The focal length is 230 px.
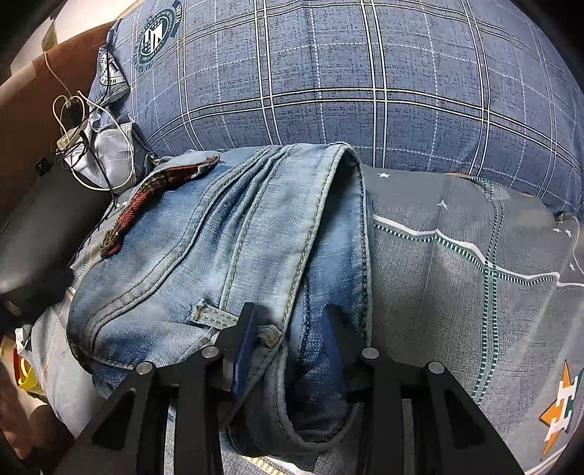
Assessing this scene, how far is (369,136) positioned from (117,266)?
301mm

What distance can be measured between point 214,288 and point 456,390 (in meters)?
0.12

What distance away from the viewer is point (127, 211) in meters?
0.12

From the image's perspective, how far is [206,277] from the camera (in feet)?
0.38

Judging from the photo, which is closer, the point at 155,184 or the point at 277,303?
the point at 277,303

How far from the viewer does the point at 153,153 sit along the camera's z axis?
1.223 feet

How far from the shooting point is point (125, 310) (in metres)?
0.10

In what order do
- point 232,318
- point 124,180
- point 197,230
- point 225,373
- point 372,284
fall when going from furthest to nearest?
point 124,180, point 372,284, point 197,230, point 232,318, point 225,373

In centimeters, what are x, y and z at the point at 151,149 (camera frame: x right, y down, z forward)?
(-28.5, -21.0, 36.7)

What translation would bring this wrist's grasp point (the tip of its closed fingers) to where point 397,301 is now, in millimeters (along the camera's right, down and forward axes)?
(72, -3, 6)

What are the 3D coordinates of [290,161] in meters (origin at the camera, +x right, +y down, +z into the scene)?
(0.001, -0.060, 0.142)

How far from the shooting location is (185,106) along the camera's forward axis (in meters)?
0.28

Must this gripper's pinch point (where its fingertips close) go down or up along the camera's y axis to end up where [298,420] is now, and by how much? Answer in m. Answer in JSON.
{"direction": "down", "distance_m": 0.043}

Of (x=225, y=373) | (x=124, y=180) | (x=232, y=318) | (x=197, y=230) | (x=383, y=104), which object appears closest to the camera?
(x=225, y=373)

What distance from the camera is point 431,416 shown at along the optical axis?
44mm

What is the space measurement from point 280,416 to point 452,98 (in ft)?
1.12

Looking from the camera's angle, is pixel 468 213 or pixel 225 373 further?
pixel 468 213

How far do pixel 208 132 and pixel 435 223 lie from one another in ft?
1.12

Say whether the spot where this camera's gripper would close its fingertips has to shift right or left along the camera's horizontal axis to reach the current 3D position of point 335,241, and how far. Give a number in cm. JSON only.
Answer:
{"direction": "right", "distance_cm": 2.6}

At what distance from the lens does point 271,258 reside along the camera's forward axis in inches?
4.58

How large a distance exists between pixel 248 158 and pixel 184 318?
11.6cm

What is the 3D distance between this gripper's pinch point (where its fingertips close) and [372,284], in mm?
62

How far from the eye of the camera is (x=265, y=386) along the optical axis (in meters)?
0.09

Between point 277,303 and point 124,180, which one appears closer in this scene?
point 277,303

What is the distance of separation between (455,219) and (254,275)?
0.19 m

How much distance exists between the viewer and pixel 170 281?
11.2cm

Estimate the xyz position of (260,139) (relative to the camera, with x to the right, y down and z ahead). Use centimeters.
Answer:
(-4.2, -16.6, 30.4)
